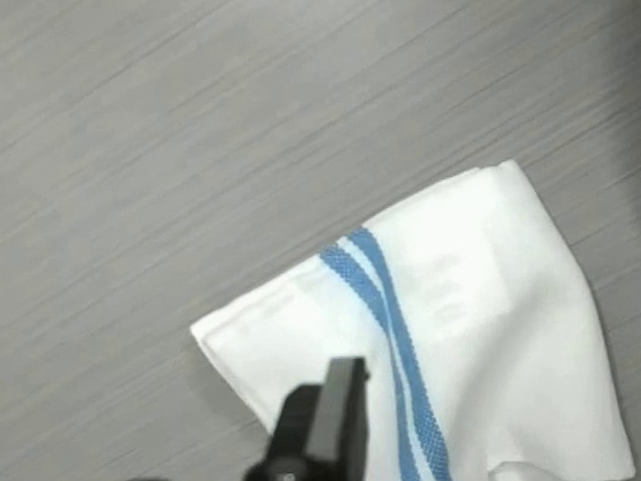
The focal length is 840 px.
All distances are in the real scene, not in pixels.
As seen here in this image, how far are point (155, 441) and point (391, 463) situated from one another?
0.433 ft

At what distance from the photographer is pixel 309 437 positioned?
0.420 ft

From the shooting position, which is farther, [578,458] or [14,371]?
[14,371]

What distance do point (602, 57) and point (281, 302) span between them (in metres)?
0.17

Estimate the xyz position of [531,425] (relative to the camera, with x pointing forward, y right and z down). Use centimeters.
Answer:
(32.3, 8.4, 7.4)

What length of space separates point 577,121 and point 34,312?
0.841 feet

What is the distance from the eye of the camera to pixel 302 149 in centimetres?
36.5

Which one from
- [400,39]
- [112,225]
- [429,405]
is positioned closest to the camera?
[429,405]

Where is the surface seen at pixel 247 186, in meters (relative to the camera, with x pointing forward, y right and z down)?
(0.373, -0.031, -0.023)

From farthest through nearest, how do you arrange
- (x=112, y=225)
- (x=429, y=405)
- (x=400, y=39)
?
(x=112, y=225), (x=400, y=39), (x=429, y=405)

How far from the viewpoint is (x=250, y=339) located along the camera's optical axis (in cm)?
35.8

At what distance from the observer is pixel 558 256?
0.32m

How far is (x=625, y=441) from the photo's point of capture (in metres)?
0.34

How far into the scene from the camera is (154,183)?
14.98 inches

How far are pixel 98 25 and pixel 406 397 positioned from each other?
0.20 meters

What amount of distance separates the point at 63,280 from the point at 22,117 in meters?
0.07

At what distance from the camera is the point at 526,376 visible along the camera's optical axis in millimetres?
321

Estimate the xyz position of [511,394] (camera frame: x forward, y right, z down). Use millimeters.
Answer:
(321, 75, 61)

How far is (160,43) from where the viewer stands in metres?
0.37

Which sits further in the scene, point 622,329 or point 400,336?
point 622,329

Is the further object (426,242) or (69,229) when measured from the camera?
(69,229)

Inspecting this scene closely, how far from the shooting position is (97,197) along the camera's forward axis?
15.21 inches
